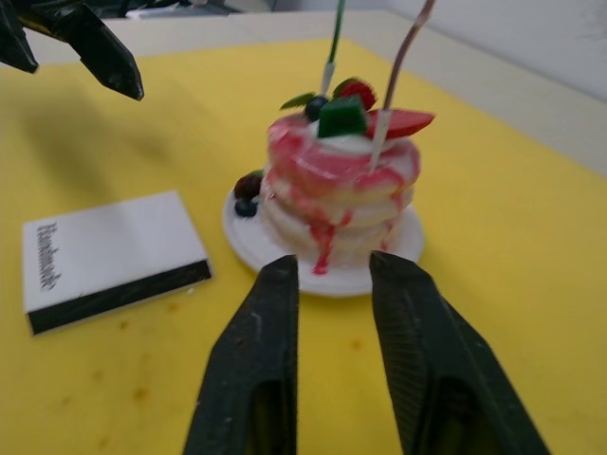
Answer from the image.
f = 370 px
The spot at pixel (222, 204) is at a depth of 25 centimetres.
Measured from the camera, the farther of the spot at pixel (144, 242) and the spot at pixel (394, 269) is the spot at pixel (144, 242).
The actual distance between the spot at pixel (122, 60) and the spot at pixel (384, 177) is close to 20 centimetres.
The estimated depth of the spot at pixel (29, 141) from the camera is 27 centimetres.
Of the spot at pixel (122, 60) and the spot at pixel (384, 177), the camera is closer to the spot at pixel (384, 177).
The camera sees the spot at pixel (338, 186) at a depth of 17 centimetres.
